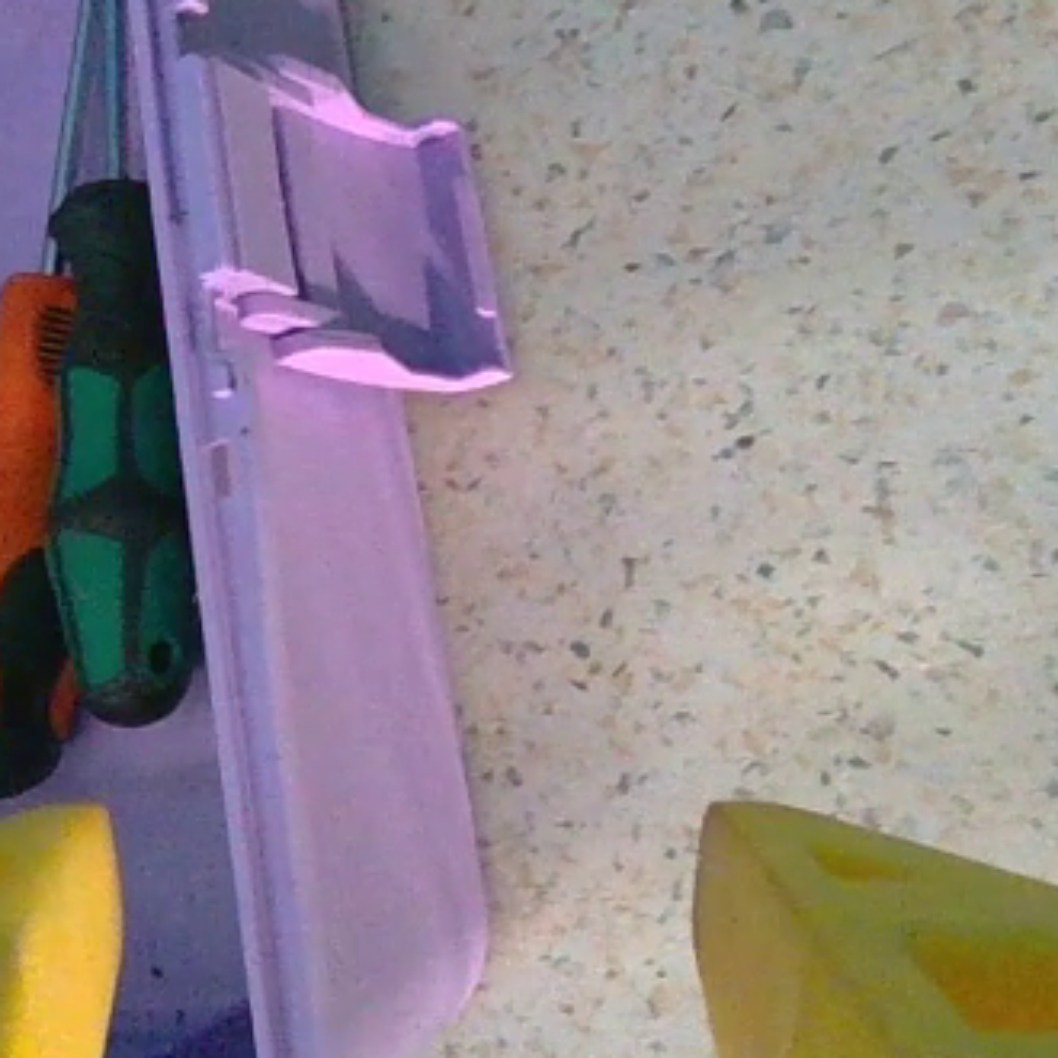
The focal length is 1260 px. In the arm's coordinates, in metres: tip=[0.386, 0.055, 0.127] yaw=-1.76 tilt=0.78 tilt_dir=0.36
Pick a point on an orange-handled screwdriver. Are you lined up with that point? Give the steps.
Orange-handled screwdriver: at (1, 549)
Going straight down, the gripper lands at: (750, 744)
Error right in the picture: about -0.131 m
Error up in the picture: about 0.033 m
Picture right, in the arm's axes = (cos(yaw), sin(yaw)) = (cos(-1.76), sin(-1.76)) = (-0.188, -0.982)
Picture up, in the arm's axes = (-sin(yaw), cos(yaw)) = (0.982, -0.188)
Move = error right * picture right + error up * picture up = -0.131 * (-0.188, -0.982) + 0.033 * (0.982, -0.188) = (0.057, 0.122) m
New position = tip + move = (0.386, 0.055) + (0.057, 0.122) = (0.443, 0.177) m
Length of the move = sqrt(0.057^2 + 0.122^2) = 0.135 m
Lined up (within 0.02 m)? 0.135 >= 0.02, so no
